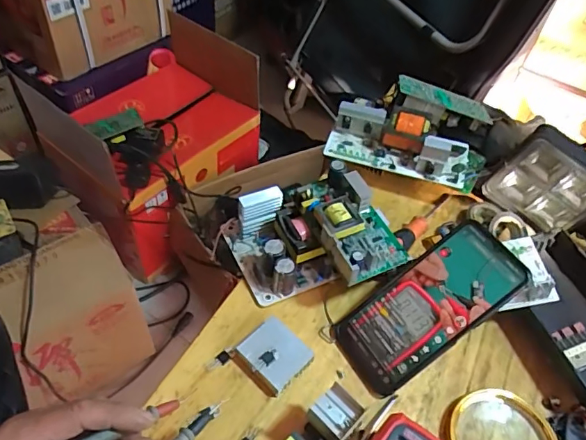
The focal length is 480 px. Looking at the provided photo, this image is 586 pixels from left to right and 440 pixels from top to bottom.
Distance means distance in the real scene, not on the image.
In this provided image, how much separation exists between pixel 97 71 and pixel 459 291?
90.4cm

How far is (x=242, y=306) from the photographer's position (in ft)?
1.54

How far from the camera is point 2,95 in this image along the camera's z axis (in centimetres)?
103.3

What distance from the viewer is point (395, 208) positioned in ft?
1.87

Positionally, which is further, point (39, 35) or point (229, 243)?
point (39, 35)

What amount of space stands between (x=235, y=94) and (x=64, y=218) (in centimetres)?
48.0

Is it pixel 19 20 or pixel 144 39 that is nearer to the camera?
pixel 19 20

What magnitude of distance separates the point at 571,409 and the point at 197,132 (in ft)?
2.85

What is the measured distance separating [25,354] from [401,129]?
622 mm

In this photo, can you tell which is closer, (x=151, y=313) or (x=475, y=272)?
(x=475, y=272)

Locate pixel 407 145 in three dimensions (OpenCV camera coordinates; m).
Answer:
(0.133, -0.087, 0.558)

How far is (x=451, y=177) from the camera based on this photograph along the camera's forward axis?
55.1cm

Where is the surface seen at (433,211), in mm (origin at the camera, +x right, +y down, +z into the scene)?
(165, -10, 566)

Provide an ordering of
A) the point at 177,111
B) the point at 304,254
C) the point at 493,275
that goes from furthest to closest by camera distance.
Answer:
the point at 177,111 > the point at 304,254 > the point at 493,275

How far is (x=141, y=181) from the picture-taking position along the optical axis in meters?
0.89

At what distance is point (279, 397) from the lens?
41.6cm

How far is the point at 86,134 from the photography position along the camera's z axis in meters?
0.84

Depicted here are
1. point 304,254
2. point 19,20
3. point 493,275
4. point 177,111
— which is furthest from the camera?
point 177,111

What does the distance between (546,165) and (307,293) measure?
0.946 feet

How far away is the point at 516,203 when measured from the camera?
554mm

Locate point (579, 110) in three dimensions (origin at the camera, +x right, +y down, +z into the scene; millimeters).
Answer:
(721, -276, 1217)

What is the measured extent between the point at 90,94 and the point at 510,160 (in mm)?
844

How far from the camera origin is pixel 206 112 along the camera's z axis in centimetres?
108.6
